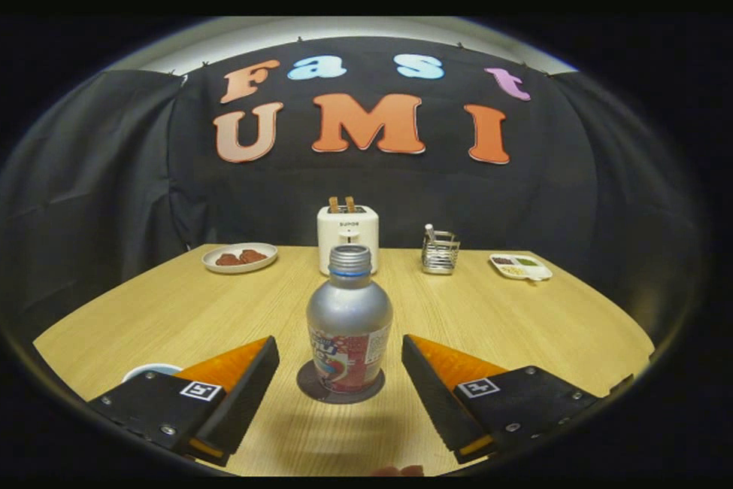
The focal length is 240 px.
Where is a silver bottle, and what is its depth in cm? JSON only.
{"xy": [349, 322], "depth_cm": 17.2}
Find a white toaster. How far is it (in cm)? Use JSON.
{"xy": [348, 235], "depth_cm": 54.7}
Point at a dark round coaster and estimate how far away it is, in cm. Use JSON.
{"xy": [334, 397], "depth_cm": 22.8}
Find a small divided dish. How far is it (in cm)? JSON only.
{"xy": [520, 265], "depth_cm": 50.7}
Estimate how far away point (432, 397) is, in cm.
9.0
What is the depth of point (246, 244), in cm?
78.1
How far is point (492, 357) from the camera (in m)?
0.26
